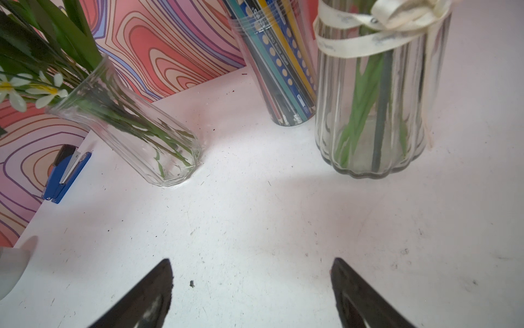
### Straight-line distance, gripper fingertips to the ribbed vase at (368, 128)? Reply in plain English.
That's about 13.5 centimeters.

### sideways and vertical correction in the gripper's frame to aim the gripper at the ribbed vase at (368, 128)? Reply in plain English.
The gripper should go 9.4 centimeters right and 4.5 centimeters up.

